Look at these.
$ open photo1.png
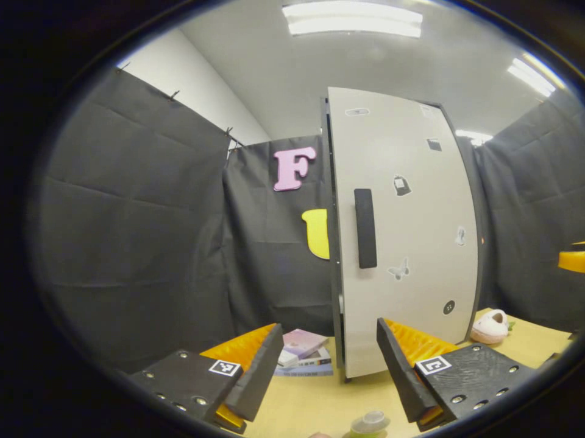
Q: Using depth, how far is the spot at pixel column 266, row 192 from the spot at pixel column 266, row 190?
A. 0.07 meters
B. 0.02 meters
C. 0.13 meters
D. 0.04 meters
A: B.
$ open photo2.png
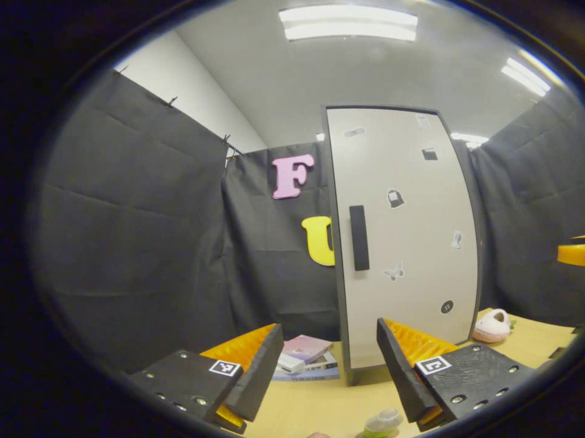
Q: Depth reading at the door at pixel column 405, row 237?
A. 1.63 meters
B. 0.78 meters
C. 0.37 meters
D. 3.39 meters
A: C.
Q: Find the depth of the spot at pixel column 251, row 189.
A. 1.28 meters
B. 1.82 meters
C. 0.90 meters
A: A.
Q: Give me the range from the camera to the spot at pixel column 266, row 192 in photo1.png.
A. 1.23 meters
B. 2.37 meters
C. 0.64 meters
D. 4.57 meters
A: A.
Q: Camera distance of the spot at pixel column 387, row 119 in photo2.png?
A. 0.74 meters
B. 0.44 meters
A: B.
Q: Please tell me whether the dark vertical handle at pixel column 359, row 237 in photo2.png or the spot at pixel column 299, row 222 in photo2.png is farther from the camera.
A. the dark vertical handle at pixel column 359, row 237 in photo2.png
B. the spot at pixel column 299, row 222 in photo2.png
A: B.
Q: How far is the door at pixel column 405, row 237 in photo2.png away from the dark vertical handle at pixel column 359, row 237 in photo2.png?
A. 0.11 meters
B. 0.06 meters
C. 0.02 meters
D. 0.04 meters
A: A.
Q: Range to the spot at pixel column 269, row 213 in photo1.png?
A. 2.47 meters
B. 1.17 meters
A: B.
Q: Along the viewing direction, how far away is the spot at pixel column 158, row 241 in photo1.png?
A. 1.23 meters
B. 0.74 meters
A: B.
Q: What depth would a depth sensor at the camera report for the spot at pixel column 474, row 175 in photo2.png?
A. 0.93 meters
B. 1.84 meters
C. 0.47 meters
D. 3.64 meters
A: A.
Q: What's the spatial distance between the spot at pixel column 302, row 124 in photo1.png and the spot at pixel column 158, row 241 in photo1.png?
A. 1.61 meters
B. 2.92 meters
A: B.
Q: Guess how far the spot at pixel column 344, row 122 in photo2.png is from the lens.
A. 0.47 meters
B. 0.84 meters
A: A.
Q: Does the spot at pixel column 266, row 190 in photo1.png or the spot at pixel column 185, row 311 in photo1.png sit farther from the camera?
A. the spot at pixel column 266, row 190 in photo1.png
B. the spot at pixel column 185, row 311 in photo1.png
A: A.
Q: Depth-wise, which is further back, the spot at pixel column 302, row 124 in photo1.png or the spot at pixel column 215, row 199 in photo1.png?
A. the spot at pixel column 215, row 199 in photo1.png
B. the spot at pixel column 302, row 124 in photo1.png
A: B.
